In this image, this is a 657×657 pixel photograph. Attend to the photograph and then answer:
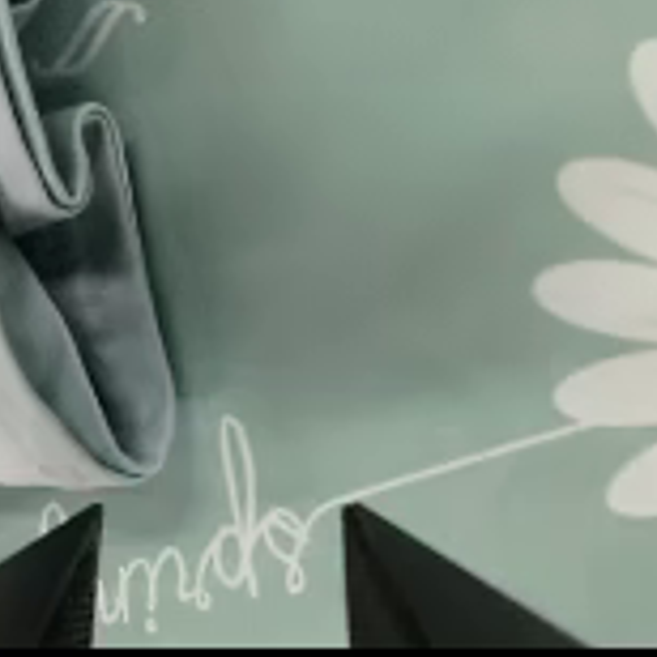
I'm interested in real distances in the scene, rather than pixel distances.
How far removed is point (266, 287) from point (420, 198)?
0.041 meters

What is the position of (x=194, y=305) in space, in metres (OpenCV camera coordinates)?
(-0.032, -0.006, 0.230)

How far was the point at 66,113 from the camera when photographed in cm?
22.4

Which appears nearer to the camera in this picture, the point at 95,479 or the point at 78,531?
the point at 78,531

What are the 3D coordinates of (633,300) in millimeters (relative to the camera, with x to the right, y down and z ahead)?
(56, -5, 190)

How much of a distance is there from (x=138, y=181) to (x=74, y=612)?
0.104 meters

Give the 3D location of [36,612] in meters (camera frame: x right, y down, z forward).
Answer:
(-0.043, 0.042, 0.140)

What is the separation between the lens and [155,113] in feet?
0.719

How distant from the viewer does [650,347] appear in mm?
191

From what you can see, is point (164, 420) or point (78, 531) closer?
point (78, 531)

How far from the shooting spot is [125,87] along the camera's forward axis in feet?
0.725

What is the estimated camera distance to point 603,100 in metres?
0.183

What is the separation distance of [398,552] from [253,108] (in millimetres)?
98

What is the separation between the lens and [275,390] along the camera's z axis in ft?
0.744

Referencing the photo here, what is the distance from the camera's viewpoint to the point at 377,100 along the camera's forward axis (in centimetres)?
19.8

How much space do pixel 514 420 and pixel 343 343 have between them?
0.129ft

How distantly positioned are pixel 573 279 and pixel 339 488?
0.237ft

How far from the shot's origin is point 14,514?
0.904 feet

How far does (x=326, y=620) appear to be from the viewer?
0.790 feet

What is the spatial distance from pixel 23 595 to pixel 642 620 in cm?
12.7
